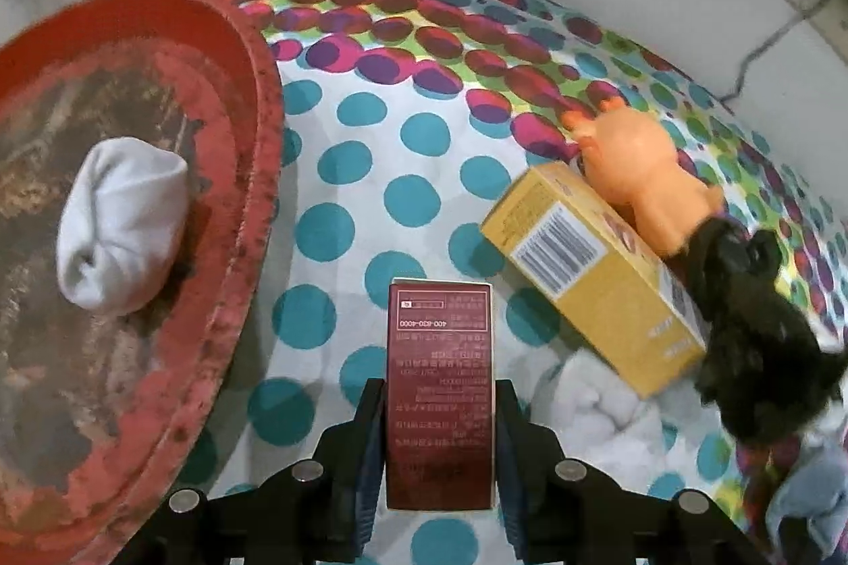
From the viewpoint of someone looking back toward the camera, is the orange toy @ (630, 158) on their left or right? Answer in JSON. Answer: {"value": "left"}
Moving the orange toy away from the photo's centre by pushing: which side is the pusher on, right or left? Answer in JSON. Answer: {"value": "left"}
